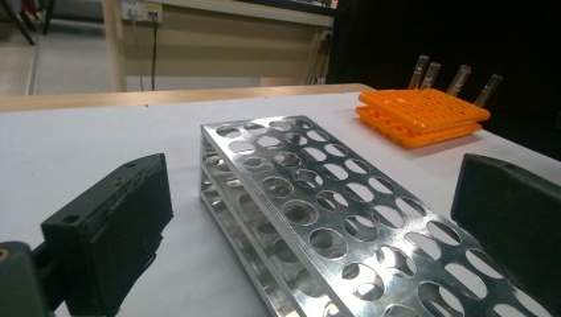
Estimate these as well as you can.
- How far are the metal rack at [344, 218] and point [207, 74] from each other in feet? Return JSON.
- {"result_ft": 5}
- What distance is point [343, 70] from the camera at in feet? Return JSON.
- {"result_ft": 5}
- How far does the camera sit from point [15, 71] in feet? Return JSON.
- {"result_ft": 7}
- Is the metal rack at [344, 218] more remote from the camera than point [238, 68]? Return JSON.
- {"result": false}
- Given point [515, 69] and point [447, 209], return the one closer to the camera. Return JSON.
- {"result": "point [447, 209]"}
